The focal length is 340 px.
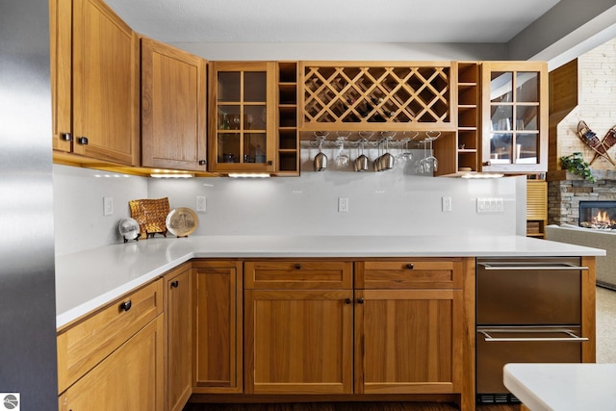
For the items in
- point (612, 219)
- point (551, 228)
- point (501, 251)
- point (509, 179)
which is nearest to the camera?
point (501, 251)

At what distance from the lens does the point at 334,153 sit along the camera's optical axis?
255 centimetres

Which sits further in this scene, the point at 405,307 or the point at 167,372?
the point at 405,307

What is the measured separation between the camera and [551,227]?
5.27 m

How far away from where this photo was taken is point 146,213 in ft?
7.85

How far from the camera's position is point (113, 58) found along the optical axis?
1600 millimetres

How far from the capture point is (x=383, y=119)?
2213mm

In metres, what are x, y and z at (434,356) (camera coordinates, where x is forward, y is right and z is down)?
(1.86, 0.70, 0.83)

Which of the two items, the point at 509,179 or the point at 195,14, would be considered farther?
the point at 509,179

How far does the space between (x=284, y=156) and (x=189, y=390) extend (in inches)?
60.7

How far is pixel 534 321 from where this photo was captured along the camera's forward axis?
73.2 inches

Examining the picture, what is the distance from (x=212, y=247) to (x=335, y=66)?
54.0 inches

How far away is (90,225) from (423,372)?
2.03 metres

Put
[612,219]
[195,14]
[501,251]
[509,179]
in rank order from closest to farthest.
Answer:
[501,251] → [195,14] → [509,179] → [612,219]

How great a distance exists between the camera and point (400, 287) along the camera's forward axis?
185 cm

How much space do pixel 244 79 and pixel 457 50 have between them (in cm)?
162

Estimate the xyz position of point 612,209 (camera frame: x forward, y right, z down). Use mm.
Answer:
(6832, 6160, 78)

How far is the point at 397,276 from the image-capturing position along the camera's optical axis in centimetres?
185

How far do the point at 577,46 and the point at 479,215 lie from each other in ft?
4.05

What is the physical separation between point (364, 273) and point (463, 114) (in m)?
1.38

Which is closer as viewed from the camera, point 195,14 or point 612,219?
point 195,14

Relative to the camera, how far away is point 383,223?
2.56 metres

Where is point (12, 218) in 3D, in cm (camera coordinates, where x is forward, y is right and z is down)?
(45, -39, 2)
